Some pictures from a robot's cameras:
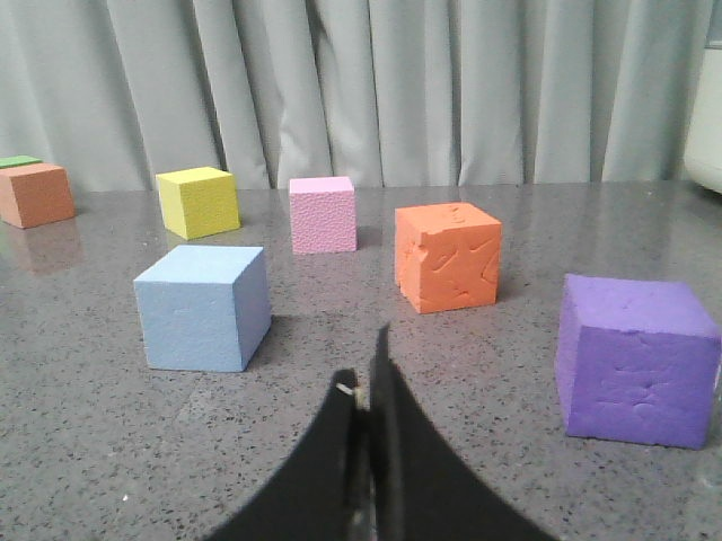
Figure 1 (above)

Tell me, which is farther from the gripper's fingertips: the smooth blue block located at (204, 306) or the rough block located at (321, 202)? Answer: the rough block
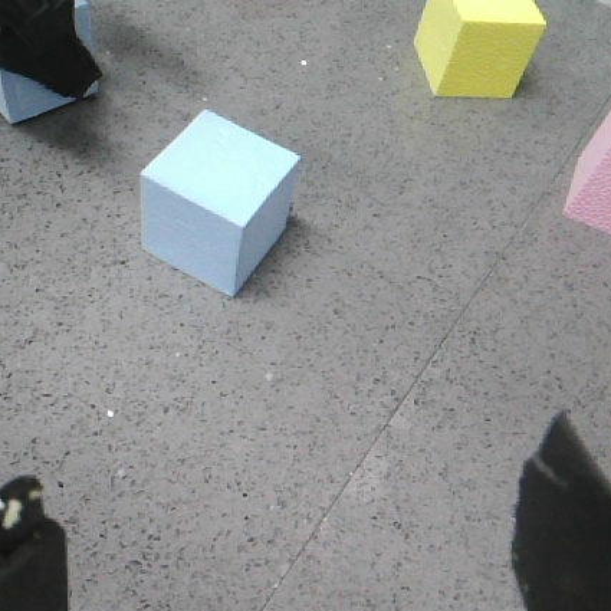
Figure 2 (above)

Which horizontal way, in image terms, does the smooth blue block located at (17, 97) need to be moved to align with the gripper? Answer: right
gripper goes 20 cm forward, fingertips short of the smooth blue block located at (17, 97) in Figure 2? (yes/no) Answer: yes
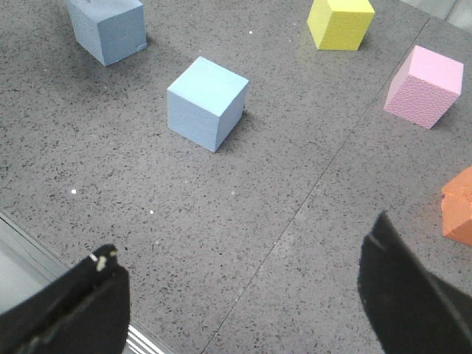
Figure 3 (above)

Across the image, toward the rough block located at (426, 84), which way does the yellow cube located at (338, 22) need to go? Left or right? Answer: right
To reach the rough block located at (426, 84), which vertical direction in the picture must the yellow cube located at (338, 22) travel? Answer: down
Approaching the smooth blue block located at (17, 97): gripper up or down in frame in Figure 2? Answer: up
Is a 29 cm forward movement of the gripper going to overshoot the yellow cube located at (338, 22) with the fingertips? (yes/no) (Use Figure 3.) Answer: no
